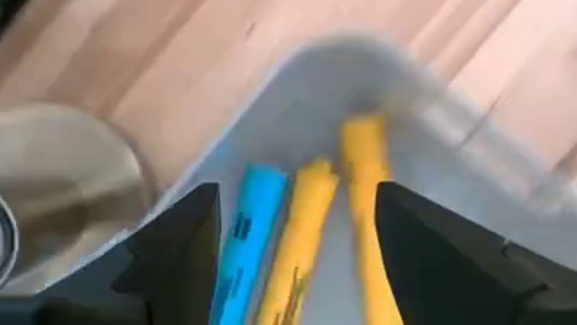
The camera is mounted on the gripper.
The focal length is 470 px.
The fingertips will meet the blue marker near (x=244, y=252) after a gripper-frame move of 1 inch to the left, 3 inches down and 3 inches forward.
